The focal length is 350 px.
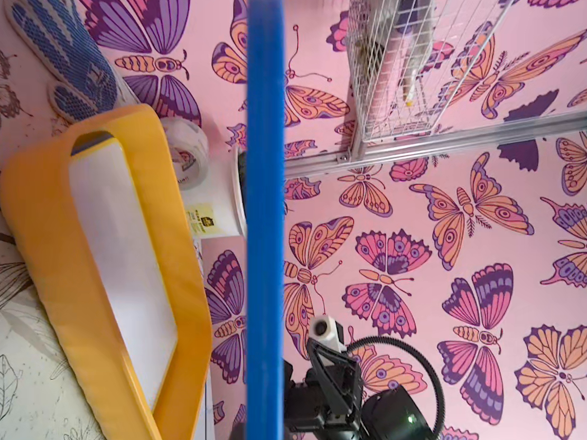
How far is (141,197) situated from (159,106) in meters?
0.21

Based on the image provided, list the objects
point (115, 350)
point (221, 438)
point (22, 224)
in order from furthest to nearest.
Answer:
point (221, 438) → point (115, 350) → point (22, 224)

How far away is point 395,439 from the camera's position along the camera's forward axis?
43.7 centimetres

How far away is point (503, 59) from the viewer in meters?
0.68

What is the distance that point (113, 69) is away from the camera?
0.51 meters

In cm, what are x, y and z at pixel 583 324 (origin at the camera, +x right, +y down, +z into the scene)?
(62.2, 21.5, 81.5)

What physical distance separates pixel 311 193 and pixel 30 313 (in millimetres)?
693

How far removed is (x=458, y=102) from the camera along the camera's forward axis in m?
0.79

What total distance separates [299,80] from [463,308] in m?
0.59

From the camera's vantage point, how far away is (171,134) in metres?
0.52

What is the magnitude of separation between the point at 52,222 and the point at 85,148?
0.15 metres

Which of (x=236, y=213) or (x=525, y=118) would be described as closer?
(x=236, y=213)

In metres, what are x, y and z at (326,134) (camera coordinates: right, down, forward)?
(0.069, -0.177, 0.817)

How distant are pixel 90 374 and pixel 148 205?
238 mm

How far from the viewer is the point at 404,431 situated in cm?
43.9

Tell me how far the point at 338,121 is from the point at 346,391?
537 millimetres

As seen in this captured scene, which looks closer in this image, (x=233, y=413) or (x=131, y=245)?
(x=131, y=245)

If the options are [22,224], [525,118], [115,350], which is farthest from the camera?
[525,118]

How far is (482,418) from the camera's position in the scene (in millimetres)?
766

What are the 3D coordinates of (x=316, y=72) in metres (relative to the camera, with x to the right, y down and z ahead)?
(0.035, -0.232, 0.623)

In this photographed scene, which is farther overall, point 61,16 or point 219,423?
point 219,423

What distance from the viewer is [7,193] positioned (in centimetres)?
24.6

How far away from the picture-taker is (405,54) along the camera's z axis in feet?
1.15
